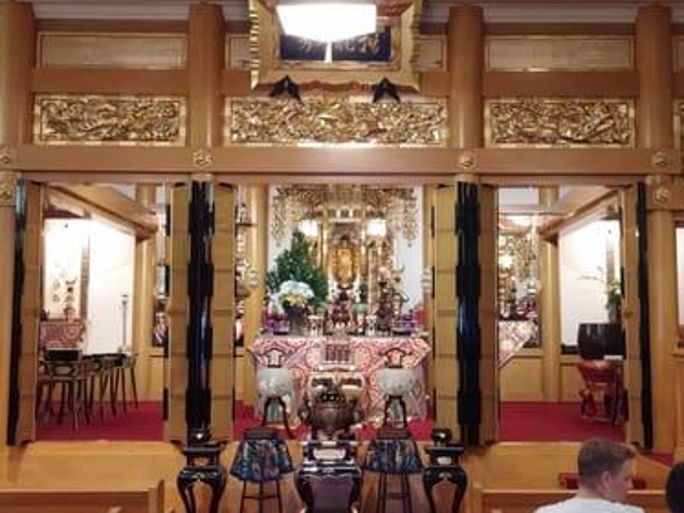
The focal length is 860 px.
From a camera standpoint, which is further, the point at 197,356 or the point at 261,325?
the point at 261,325

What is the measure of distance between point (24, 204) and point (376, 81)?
270cm

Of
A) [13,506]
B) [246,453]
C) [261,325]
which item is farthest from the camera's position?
[261,325]

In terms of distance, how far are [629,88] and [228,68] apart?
3.00m

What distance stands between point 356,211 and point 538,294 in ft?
8.34

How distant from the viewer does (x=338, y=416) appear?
18.9 feet

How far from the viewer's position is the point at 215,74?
636 cm

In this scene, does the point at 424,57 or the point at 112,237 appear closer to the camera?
the point at 424,57

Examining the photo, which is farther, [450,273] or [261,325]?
[261,325]

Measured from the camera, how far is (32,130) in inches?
253

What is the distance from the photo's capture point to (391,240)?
1115 centimetres

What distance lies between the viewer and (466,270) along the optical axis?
6202mm

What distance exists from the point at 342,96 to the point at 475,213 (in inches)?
52.6

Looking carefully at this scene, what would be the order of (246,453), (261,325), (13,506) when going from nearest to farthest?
(13,506) → (246,453) → (261,325)

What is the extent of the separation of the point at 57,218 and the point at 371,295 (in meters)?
3.93

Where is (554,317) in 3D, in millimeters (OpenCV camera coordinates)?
(2635, 760, 10584)

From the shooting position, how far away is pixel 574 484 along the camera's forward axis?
5480 millimetres

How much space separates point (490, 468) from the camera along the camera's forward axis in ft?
20.1

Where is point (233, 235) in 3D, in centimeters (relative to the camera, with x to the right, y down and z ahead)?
(-80, -16, 642)

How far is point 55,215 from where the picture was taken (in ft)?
33.4

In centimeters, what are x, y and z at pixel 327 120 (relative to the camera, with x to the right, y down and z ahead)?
(-11, -102, 643)

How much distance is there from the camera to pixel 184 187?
20.7 feet

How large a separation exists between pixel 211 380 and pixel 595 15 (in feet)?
12.9
